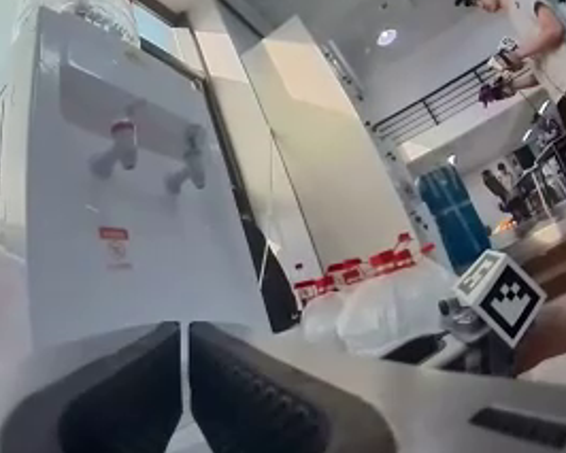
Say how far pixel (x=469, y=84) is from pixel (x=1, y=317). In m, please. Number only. 8.31
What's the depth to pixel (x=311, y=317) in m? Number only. 0.97
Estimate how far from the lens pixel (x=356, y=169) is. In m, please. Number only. 1.39
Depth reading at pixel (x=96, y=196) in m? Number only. 0.26
